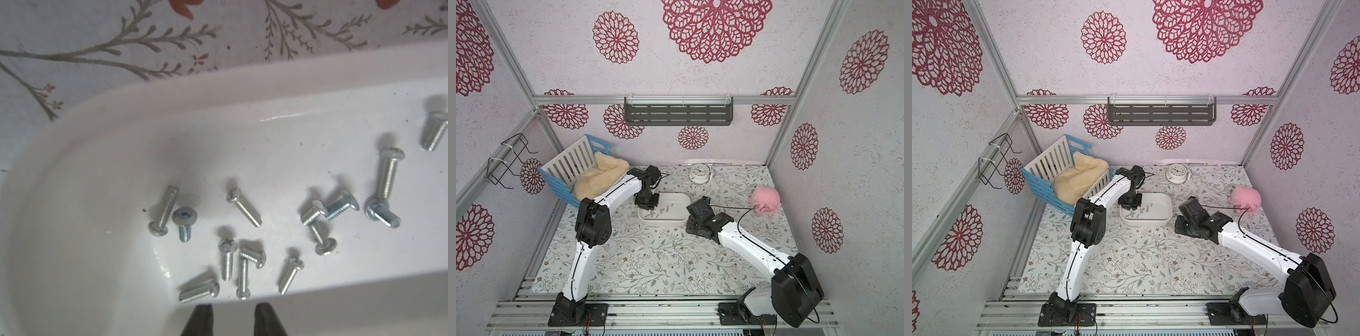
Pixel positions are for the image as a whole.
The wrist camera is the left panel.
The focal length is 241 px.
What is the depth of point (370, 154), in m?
0.11
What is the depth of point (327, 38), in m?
0.10
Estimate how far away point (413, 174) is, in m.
0.12
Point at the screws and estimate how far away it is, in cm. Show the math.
Position in the image: (244, 207)
Opposite edges: (229, 190), (261, 223)
Size in the image = sqrt((261 - 229)^2 + (223 - 190)^2) = 46 px
Actual size: about 2.3 cm
Distance = focal length * actual size / size in the image = 241 * 2.3 / 46 = 12.0 cm
